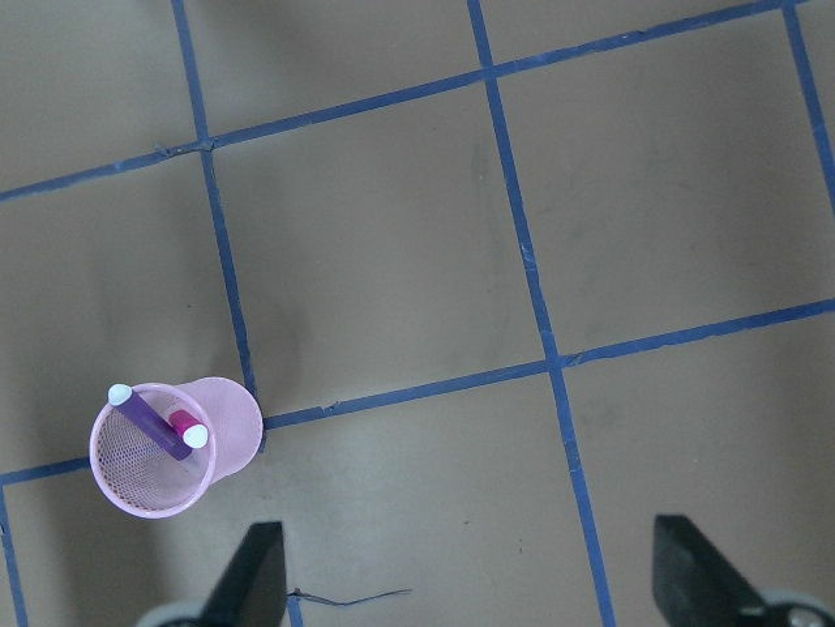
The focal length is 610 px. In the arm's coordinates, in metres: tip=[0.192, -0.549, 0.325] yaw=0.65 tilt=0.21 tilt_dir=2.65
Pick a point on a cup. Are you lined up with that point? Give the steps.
Cup: at (131, 476)
Spot straight below the gripper: (474, 419)
Error right in the picture: about -0.247 m
Error up in the picture: about -0.032 m
Picture right, in the arm's axes = (cos(yaw), sin(yaw)) = (cos(0.65), sin(0.65)) = (0.796, 0.605)
Picture up, in the arm's axes = (-sin(yaw), cos(yaw)) = (-0.605, 0.796)
Move = error right * picture right + error up * picture up = -0.247 * (0.796, 0.605) + (-0.032) * (-0.605, 0.796) = (-0.177, -0.175) m
Target = tip + move = (0.192, -0.549) + (-0.177, -0.175) = (0.015, -0.724) m
Length of the move = sqrt((-0.177)^2 + (-0.175)^2) = 0.249 m
Lined up (within 0.02 m)? 0.249 >= 0.02, so no
